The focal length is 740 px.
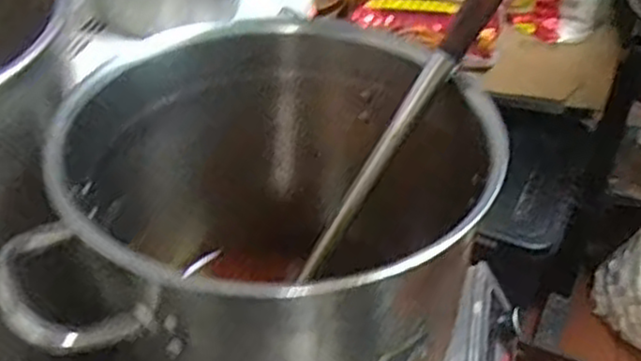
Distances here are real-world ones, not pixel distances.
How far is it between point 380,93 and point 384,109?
1.8 centimetres

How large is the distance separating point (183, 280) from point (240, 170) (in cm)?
26.0

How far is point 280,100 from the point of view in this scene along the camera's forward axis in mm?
678

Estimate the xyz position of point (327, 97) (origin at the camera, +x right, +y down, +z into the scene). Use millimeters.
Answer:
(9, -74, 683)

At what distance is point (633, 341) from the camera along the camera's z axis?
1.79 metres

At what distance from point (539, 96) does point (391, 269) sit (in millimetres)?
1395

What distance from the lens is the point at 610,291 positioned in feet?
5.79

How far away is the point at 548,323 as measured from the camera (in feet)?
5.80

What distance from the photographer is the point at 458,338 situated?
756 mm

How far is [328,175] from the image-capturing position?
2.354ft

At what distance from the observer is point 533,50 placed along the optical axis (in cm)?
184.3

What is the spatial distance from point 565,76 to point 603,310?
0.61 metres

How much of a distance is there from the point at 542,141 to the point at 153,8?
1176 mm

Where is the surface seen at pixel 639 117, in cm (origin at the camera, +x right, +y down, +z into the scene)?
(82.4, -16.3, 182.4)

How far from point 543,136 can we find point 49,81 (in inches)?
58.36

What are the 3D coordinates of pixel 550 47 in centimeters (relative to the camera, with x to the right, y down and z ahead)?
(58.6, -34.0, 183.3)

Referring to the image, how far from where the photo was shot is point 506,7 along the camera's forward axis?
6.093ft

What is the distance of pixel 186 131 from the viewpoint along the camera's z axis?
26.22 inches
